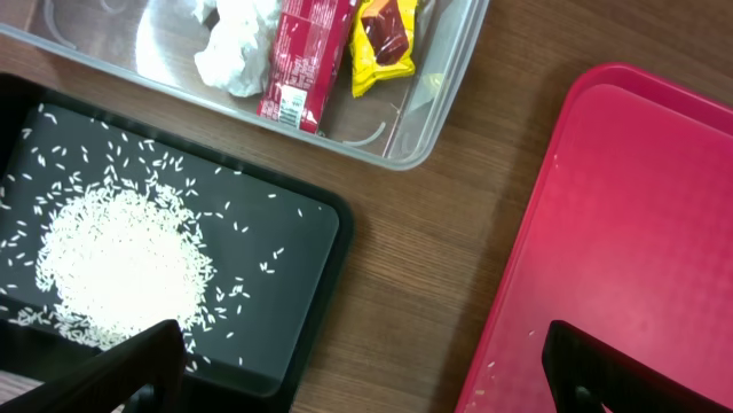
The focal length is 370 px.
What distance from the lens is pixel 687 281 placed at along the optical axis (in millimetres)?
336

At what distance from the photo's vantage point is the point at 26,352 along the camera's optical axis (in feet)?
0.893

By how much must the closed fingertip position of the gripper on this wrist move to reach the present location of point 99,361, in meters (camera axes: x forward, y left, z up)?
(-0.026, 0.050, 0.005)

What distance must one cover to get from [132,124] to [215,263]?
4.82 inches

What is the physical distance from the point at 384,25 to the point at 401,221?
14.8 centimetres

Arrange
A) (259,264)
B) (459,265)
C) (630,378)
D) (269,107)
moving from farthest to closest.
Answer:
(459,265), (259,264), (269,107), (630,378)

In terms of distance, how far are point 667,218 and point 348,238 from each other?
288 mm

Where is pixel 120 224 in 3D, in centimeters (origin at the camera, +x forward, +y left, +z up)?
(28.0, 18.8, -1.3)

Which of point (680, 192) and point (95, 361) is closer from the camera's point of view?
point (95, 361)

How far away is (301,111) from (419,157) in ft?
0.341

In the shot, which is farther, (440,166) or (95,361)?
(440,166)

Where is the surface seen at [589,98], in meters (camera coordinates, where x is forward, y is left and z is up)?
(0.321, -0.193, 0.095)

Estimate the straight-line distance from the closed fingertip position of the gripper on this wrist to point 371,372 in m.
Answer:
0.237

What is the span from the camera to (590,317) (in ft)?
1.071

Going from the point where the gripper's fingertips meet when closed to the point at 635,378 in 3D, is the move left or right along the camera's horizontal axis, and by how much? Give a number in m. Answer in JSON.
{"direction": "right", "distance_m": 0.048}

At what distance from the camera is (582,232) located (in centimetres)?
32.4

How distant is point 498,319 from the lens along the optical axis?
31.6 centimetres

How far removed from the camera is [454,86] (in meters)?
0.211

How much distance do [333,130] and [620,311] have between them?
298mm

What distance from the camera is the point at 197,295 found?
28.8 centimetres

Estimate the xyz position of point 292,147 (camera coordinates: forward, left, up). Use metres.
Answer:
(0.297, 0.060, 0.048)

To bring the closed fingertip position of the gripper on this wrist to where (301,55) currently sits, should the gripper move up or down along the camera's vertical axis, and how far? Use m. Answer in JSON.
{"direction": "up", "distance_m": 0.137}

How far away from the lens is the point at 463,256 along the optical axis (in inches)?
12.38

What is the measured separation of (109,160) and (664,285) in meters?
0.480

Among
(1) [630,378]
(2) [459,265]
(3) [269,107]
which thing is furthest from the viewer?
(2) [459,265]

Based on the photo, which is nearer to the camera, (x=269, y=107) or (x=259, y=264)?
(x=269, y=107)

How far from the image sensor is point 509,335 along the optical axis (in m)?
0.318
